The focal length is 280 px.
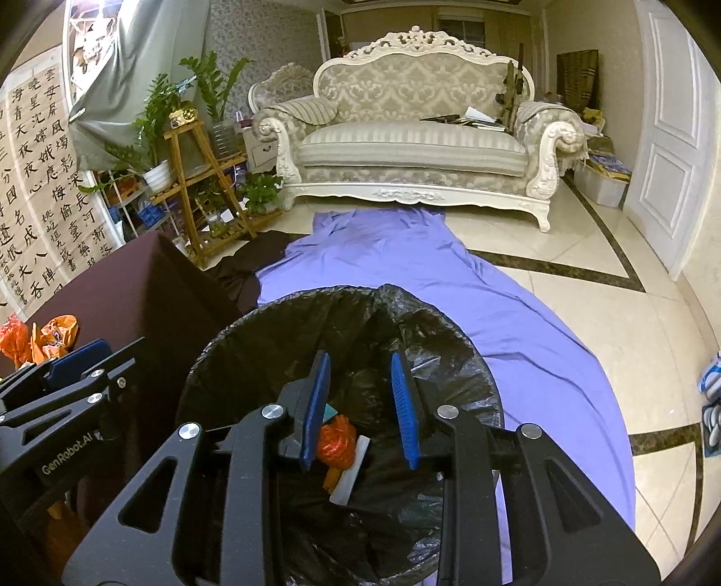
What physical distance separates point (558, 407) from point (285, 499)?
0.780 meters

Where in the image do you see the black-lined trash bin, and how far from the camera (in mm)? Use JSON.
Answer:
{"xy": [235, 343], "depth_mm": 256}

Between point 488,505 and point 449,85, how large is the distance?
6.768 ft

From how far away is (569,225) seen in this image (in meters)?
1.325

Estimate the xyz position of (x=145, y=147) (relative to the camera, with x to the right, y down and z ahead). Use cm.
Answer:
(-107.3, -71.5, 92.5)

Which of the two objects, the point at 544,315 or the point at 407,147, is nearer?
the point at 544,315

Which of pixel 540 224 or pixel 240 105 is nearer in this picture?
pixel 540 224

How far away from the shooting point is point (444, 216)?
4.772ft

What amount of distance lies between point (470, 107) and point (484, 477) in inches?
78.38

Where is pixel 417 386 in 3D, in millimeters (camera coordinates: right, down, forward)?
(20, 34, 94)

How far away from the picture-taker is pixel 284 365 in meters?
0.301

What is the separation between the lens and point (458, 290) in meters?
1.025

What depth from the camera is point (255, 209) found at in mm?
1446

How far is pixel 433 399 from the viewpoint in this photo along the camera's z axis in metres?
0.086

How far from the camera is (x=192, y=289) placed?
0.333 metres

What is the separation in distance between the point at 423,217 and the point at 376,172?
358 millimetres

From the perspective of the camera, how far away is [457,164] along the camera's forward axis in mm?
1214

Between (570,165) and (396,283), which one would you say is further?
(570,165)
